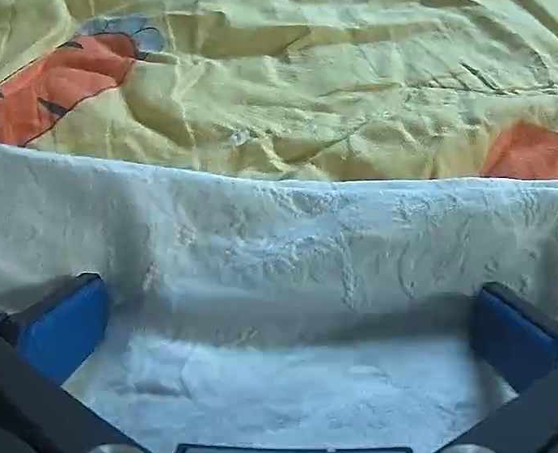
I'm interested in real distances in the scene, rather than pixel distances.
Q: how far apart the spot at pixel column 292, row 361 and the spot at pixel column 153, row 336
A: 3.4 cm
Q: Pick the farther one: the white textured towel at column 302, row 241 or the spot at pixel column 481, row 440.
A: the white textured towel at column 302, row 241
